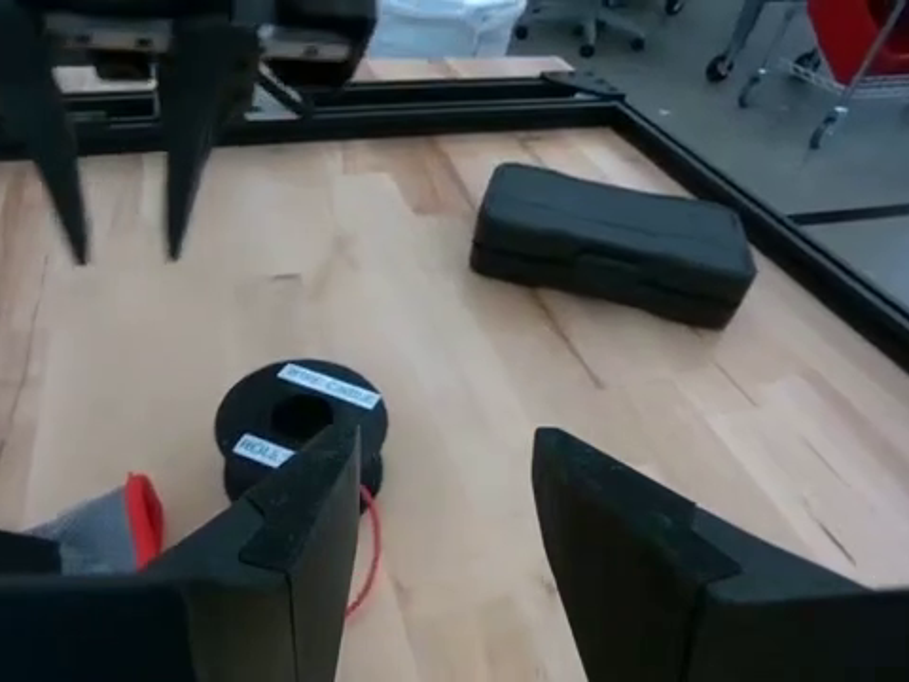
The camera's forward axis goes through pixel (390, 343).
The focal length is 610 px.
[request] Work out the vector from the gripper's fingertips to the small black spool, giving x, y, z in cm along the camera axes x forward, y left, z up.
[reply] (13.9, 5.5, -0.6)
